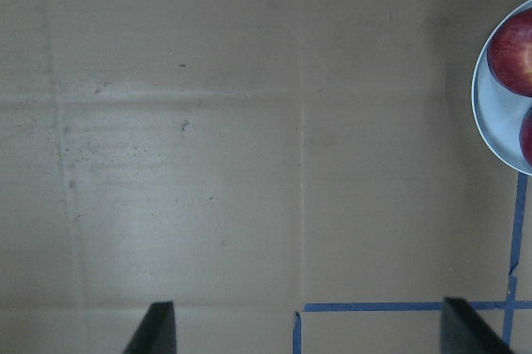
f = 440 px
| required lateral move for the apple at (530, 46) | right |
| TCP lateral offset to the plate at (499, 109) | right: 21 cm |
| end effector to the apple at (530, 46) axial | 22 cm |
| tool-frame up/down offset to the apple at (530, 46) | up: 13 cm |
| the plate at (499, 109) offset above or below gripper aim (wrist camera) | up: 7 cm |
